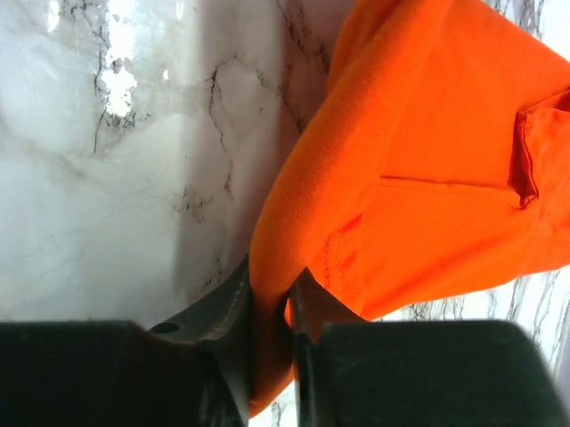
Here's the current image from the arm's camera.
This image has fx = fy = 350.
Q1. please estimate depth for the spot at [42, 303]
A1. Depth: 118 millimeters.

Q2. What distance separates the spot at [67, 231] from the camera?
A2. 118 millimeters.

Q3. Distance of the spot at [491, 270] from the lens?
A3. The camera is 293 millimeters from the spot at [491, 270].

